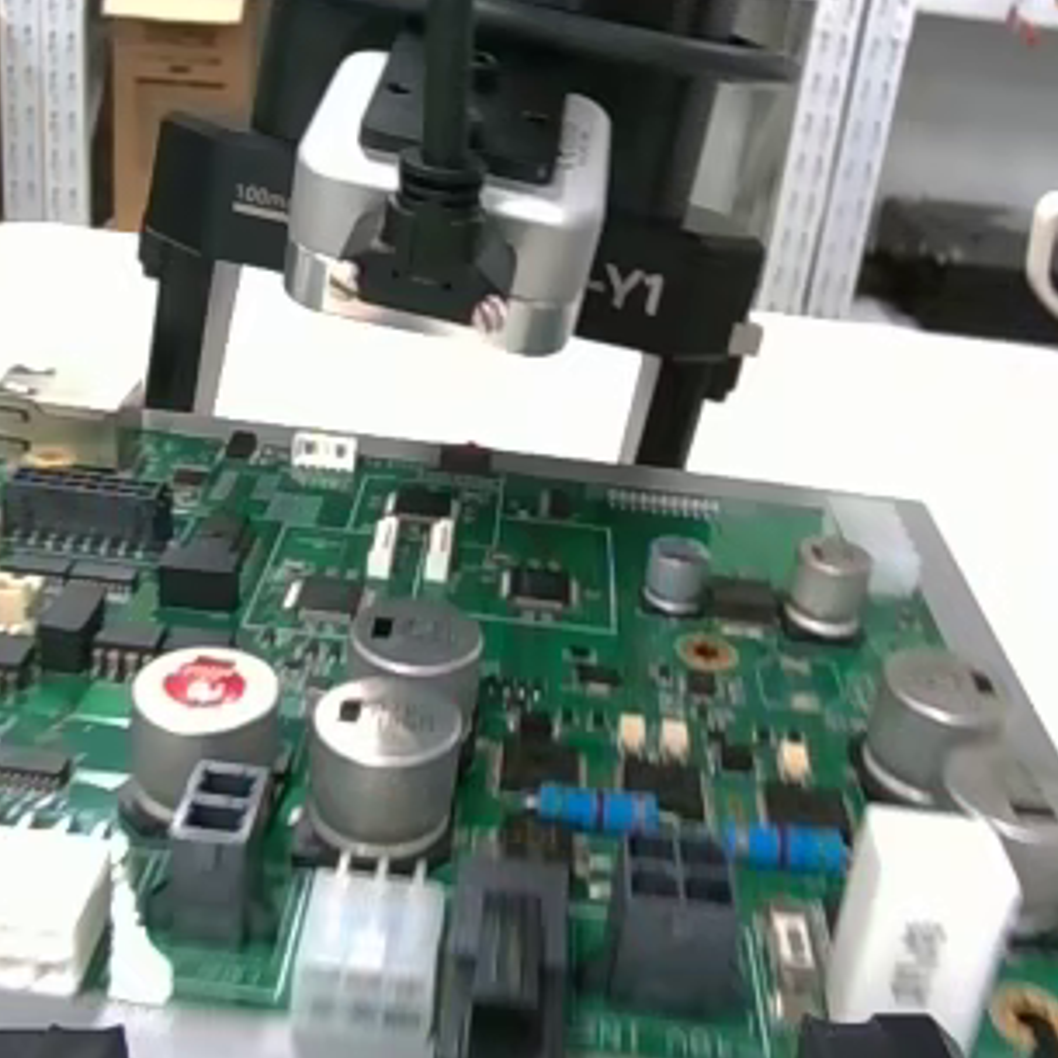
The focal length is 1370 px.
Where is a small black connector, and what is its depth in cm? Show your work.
Pixel: (504, 983)
Endpoints: (437, 1008), (565, 1020)
Apparent span = √((565 - 437)² + (1020 - 1008)²) = 129 px
True span ≈ 1.3 cm
Depth = focal length × true span / apparent span = 1370 × 1.3 / 129 = 13.8 cm
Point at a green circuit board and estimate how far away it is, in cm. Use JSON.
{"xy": [584, 674], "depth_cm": 20.6}
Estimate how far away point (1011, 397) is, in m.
0.796
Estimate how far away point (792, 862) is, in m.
0.172
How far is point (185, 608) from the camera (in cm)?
21.4
